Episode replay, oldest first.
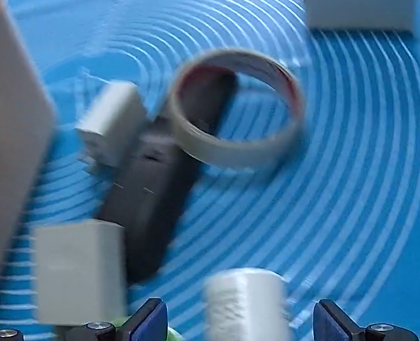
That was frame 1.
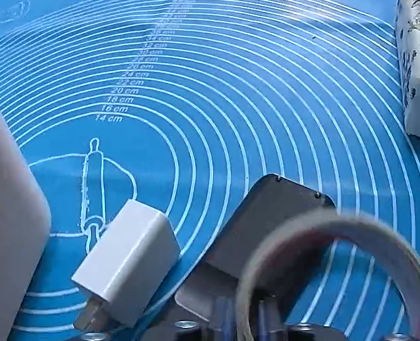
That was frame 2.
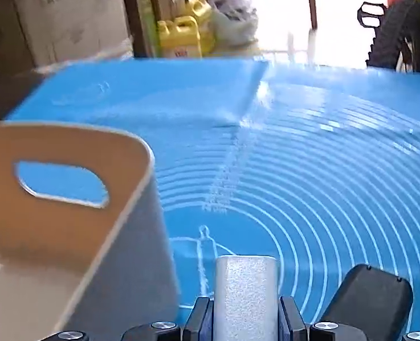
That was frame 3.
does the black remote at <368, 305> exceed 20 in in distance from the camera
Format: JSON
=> {"answer": false}
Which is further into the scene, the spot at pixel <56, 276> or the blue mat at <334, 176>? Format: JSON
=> {"answer": "blue mat at <334, 176>"}
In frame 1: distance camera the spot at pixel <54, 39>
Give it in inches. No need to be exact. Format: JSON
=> {"answer_in": 17}
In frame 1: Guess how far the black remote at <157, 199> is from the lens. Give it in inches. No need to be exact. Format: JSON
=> {"answer_in": 9}
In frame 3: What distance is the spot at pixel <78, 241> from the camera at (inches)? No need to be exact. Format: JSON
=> {"answer_in": 12}
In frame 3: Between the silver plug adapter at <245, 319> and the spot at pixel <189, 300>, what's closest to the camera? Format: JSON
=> {"answer": "silver plug adapter at <245, 319>"}
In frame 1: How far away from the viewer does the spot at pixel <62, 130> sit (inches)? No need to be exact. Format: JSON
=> {"answer_in": 13}
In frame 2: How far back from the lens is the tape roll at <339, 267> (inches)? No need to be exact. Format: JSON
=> {"answer_in": 8}
